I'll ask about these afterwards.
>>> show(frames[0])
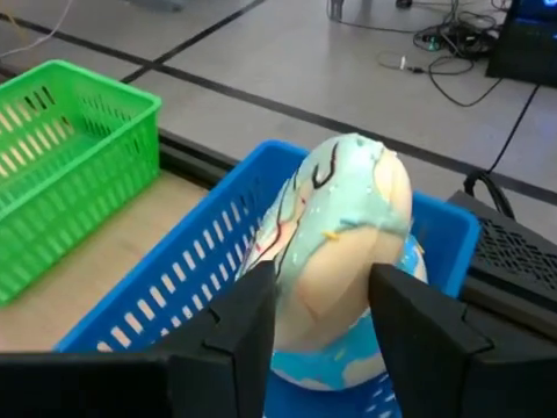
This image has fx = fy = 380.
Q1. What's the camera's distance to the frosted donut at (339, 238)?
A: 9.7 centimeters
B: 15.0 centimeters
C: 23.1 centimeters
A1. A: 9.7 centimeters

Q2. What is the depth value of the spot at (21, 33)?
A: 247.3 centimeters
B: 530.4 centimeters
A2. A: 247.3 centimeters

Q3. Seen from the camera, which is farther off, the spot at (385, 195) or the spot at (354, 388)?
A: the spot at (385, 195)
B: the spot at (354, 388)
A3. B: the spot at (354, 388)

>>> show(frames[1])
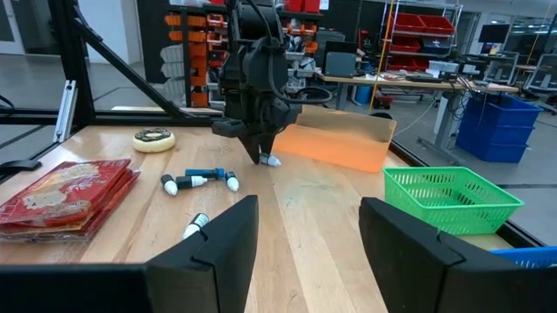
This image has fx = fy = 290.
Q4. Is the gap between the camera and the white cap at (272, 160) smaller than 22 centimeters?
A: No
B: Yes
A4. A: No

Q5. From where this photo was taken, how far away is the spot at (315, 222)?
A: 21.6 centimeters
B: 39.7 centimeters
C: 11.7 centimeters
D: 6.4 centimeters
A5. B: 39.7 centimeters

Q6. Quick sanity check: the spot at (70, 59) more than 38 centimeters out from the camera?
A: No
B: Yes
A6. B: Yes

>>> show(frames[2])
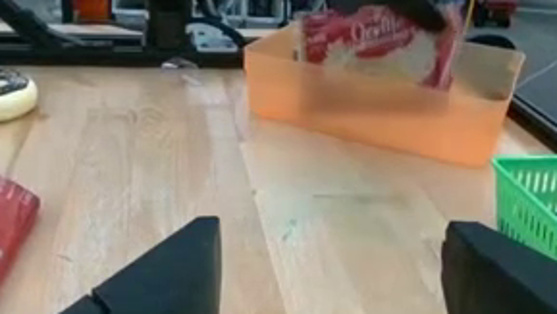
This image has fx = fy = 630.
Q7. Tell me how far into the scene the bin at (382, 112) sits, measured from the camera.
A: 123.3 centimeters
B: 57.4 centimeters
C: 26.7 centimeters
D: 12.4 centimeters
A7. B: 57.4 centimeters

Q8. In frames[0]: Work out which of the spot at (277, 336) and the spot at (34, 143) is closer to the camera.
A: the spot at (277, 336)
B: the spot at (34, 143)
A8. A: the spot at (277, 336)

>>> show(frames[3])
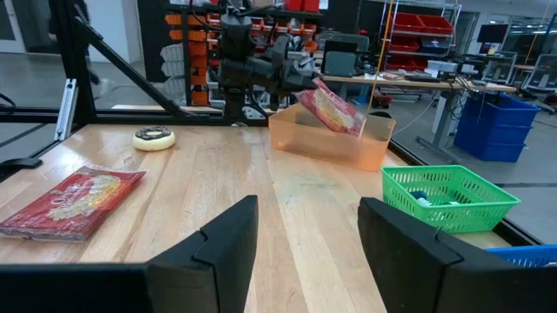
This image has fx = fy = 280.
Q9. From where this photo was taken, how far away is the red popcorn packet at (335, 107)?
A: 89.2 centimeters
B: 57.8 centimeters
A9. B: 57.8 centimeters

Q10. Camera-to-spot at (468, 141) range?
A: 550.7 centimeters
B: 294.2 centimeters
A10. B: 294.2 centimeters

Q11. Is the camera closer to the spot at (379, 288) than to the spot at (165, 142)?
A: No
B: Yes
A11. B: Yes

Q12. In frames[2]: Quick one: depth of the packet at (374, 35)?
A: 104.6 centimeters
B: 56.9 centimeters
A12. B: 56.9 centimeters

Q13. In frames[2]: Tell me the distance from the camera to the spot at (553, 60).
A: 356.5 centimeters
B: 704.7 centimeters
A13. A: 356.5 centimeters

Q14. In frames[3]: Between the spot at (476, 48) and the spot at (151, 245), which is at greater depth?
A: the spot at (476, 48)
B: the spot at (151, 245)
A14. A: the spot at (476, 48)

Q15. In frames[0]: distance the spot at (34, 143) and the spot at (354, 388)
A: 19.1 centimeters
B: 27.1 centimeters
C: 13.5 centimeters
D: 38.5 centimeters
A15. B: 27.1 centimeters

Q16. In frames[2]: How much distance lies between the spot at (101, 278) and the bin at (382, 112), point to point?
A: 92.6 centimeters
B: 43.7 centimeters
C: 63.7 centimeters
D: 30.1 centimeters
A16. D: 30.1 centimeters

